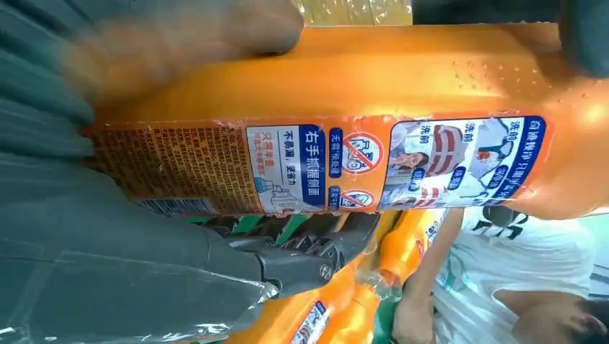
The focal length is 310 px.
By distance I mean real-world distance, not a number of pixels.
Tell me the distance between point 414,317 and point 268,107.

approx. 77.3 cm

Work out how far point 427,220 is from the camera's viewpoint.

approx. 50.4 cm

Which is nearer to the camera, would you say: point 410,242 or point 331,331?

point 331,331

Range to point 414,317?

approx. 72.4 cm

depth check: point 268,107 beyond point 360,319? True or false?

false

Find the real distance, not the image one, between point 331,331 and point 411,323.

approx. 45.6 cm

